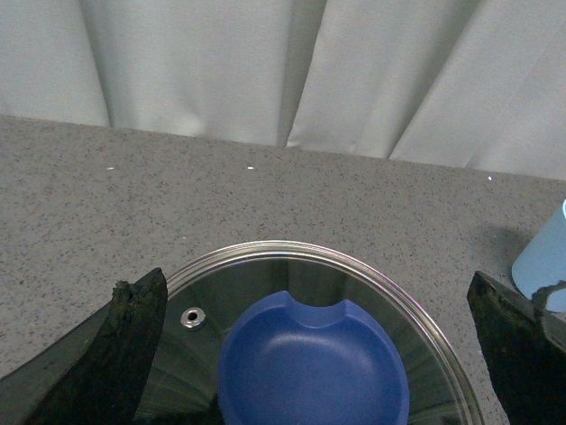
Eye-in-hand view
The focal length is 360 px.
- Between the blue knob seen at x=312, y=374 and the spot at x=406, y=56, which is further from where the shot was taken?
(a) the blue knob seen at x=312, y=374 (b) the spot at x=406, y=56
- b
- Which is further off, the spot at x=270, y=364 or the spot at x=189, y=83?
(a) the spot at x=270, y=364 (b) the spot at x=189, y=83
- b
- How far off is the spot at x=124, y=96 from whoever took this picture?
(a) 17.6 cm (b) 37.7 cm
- b
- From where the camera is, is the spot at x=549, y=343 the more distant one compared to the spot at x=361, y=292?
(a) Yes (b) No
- b
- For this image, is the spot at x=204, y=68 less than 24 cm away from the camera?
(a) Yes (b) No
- b
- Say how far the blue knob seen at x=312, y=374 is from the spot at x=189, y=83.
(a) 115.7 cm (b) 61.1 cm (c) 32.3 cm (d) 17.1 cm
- c
